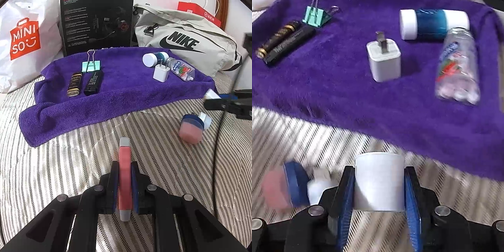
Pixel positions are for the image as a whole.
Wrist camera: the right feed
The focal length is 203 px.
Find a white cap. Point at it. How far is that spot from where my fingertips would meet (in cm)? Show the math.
Where the fingertips would meet: pixel (381, 176), depth ≈ 12.9 cm
White cap: pixel (379, 181), depth ≈ 10.0 cm
Ahead = object depth − fingertip depth = 10.0 − 12.9 = -2.9 cm
Right of the fingertips ≈ -0.1 cm
Down from the fingertips ≈ -0.5 cm
Distance = √(ahead² + right² + down²) = √((-2.9)² + (-0.1)² + (-0.5)²) = 2.9 cm
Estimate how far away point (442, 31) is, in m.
0.199
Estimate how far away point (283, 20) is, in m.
0.277
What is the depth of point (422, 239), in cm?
6.6
